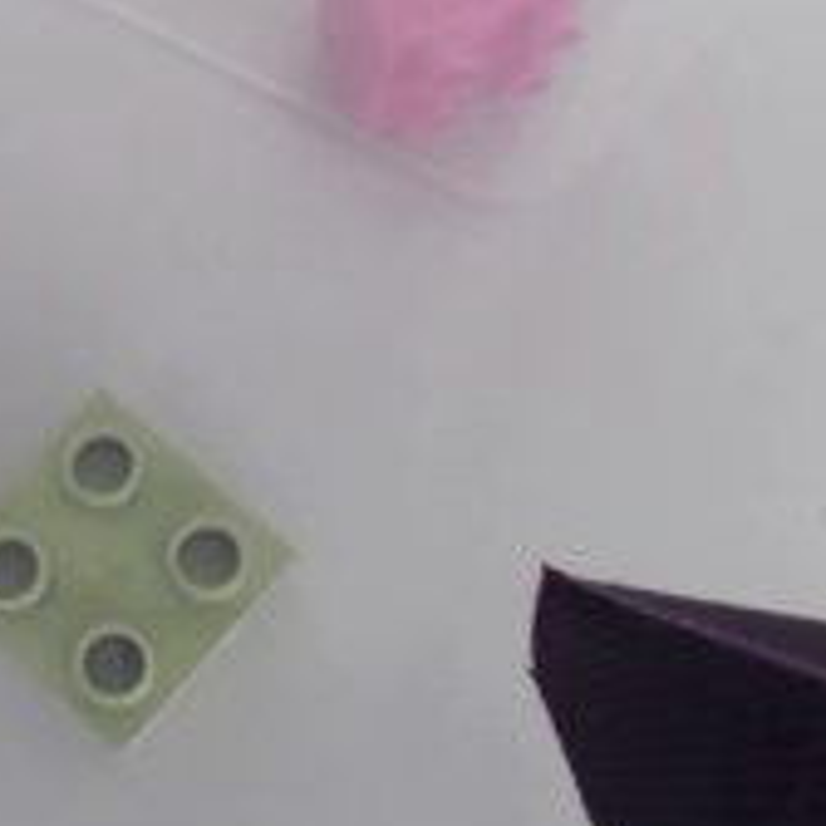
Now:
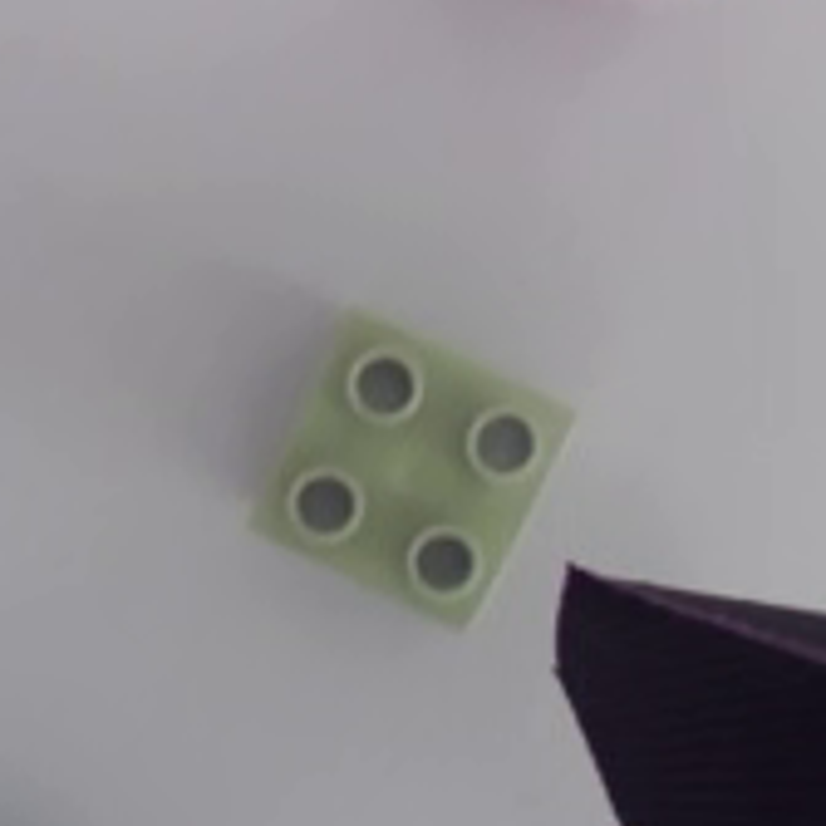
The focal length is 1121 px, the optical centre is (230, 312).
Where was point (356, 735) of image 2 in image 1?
out of view
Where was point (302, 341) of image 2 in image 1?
[41, 406]
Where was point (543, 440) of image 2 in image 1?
[252, 566]
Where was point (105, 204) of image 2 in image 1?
out of view
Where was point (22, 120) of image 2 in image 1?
out of view
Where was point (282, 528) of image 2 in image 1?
out of view
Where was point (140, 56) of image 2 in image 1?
out of view
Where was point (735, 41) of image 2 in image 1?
[565, 249]
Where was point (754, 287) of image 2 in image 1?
[526, 490]
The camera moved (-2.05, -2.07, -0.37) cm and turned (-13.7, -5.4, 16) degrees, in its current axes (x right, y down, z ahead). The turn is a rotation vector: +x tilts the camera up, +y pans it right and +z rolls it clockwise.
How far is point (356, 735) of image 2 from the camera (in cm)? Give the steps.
In image 1: out of view, so can't triangulate
Depth ≈ 15.1 cm
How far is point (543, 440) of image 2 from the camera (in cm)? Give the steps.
In image 1: (252, 566)
Lens distortion: too large to triangulate
Depth ≈ 13.1 cm
